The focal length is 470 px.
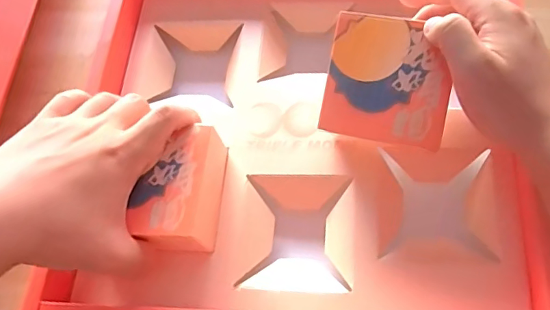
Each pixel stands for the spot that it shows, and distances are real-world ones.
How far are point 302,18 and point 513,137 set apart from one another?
24.7 cm

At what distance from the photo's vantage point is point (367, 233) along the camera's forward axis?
35.0cm

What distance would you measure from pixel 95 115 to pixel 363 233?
214mm

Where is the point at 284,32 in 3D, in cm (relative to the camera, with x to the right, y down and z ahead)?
(1.1, -11.9, 45.7)

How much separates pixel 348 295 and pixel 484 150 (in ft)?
0.503

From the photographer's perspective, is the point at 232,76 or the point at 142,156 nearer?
the point at 142,156

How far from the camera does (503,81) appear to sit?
27.0cm

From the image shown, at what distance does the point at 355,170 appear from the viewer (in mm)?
370

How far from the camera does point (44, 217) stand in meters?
0.292

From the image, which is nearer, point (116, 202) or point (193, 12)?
point (116, 202)

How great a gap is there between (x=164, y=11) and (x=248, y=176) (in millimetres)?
195

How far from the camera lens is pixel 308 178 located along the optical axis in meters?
0.381

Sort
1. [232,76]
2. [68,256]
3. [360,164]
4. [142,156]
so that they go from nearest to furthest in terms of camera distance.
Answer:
1. [68,256]
2. [142,156]
3. [360,164]
4. [232,76]

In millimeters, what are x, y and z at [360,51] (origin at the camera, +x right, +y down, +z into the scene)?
(61, -73, 325)

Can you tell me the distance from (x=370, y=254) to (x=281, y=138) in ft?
0.395

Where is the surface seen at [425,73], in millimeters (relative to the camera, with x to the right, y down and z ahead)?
(102, -55, 308)

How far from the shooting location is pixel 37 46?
521mm

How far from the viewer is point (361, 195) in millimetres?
362

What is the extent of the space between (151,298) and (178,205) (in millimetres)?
79

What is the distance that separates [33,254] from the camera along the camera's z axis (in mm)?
294

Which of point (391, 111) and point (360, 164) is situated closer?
point (391, 111)

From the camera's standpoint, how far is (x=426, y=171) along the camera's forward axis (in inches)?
14.68

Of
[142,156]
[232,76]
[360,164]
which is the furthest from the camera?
[232,76]
